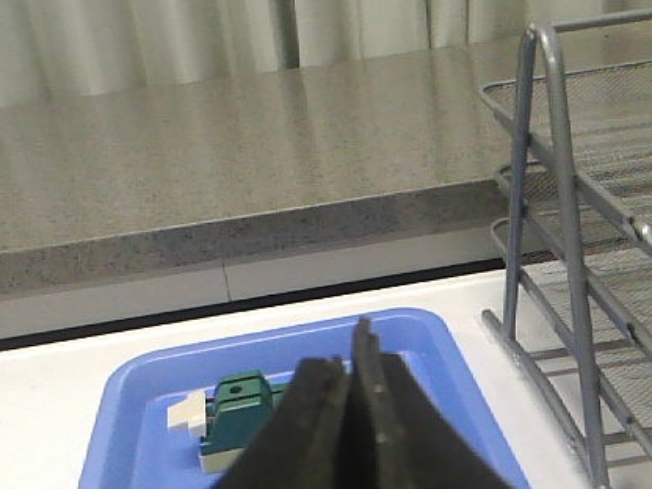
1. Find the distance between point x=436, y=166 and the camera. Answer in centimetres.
74.7 centimetres
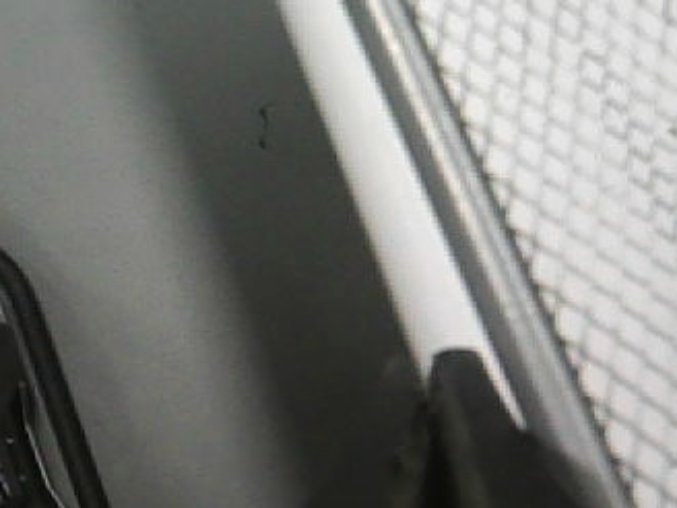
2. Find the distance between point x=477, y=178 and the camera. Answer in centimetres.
15.1 centimetres
